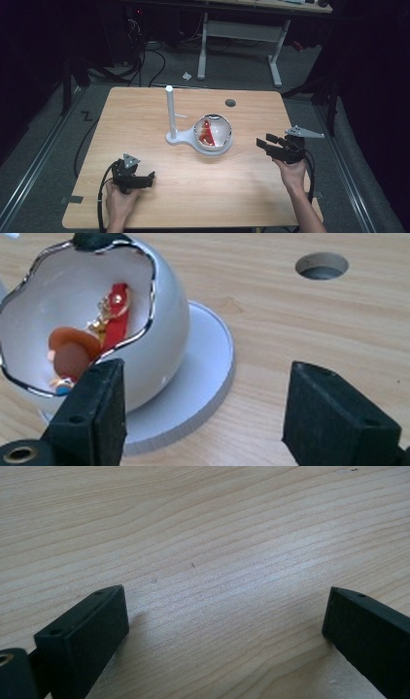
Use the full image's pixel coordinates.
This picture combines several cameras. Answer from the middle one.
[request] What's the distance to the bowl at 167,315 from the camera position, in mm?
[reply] Its depth is about 223 mm.
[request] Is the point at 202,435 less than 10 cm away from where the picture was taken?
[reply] Nope
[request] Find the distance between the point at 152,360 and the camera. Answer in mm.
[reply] Maybe 220 mm.
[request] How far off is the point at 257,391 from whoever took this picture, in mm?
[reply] Depth: 283 mm.
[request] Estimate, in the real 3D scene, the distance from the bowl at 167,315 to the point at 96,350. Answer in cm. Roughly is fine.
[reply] They're about 9 cm apart.
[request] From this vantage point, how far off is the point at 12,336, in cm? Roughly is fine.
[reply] Close to 26 cm.
